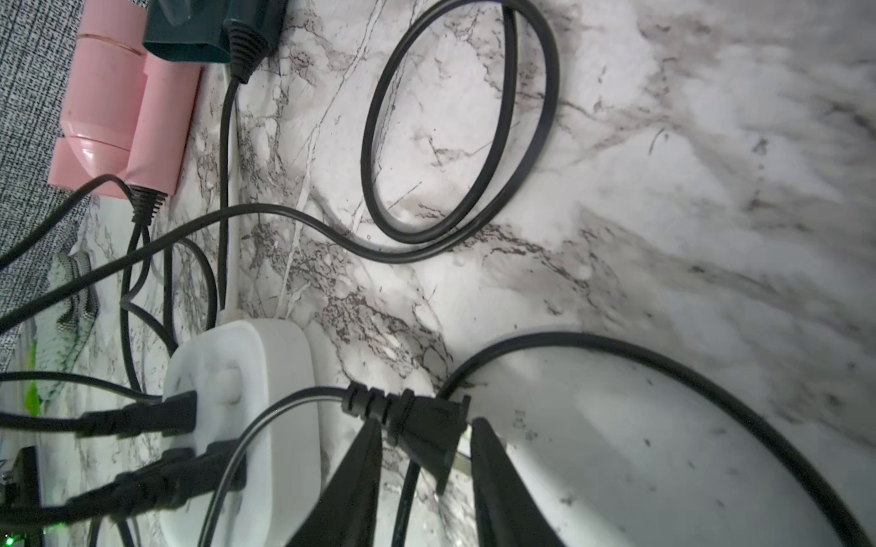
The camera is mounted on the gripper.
- the black plug located at column 169, row 416 left/right of gripper: Left.
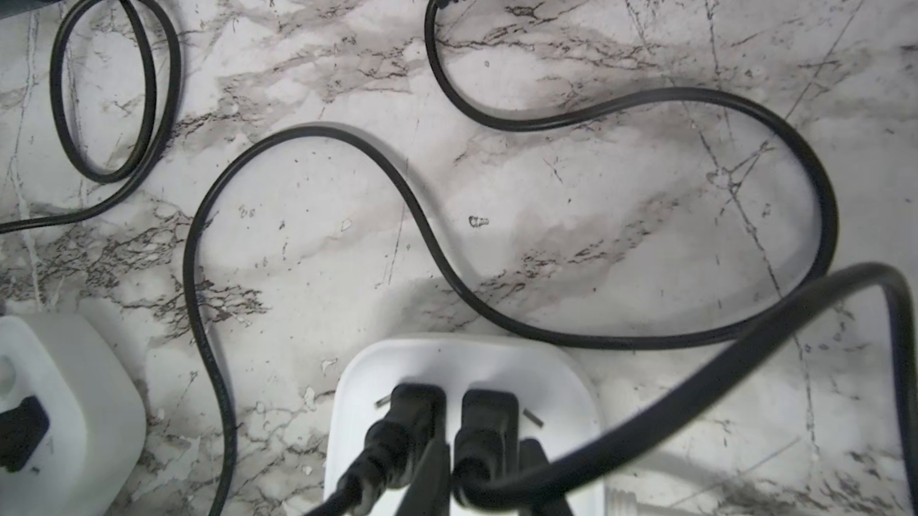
- the white socket block located at column 42, row 356 left/right of gripper: Left.
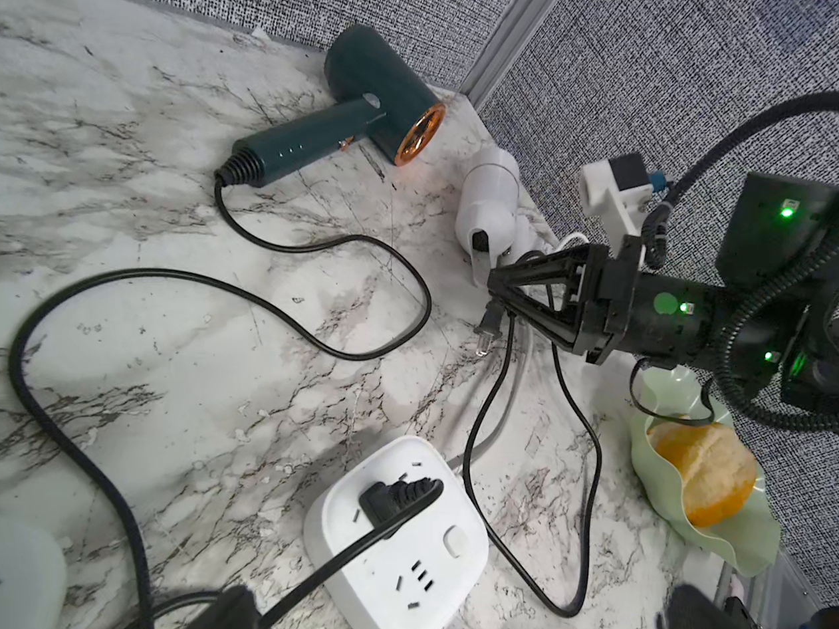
- the black plug located at column 383, row 499 left/right of gripper: Left.
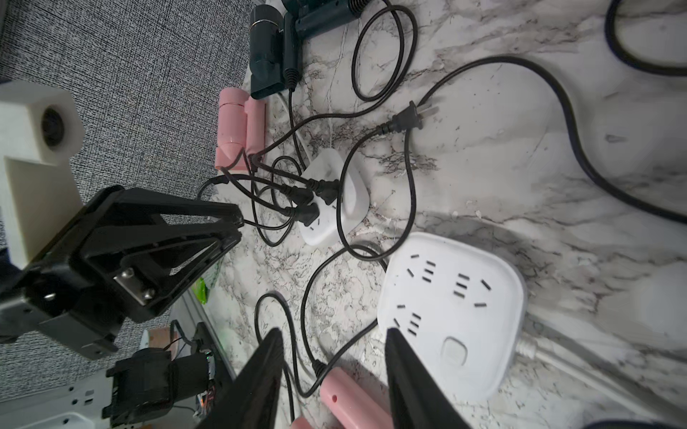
- the white socket block located at column 452, row 300 left/right of gripper: Right.
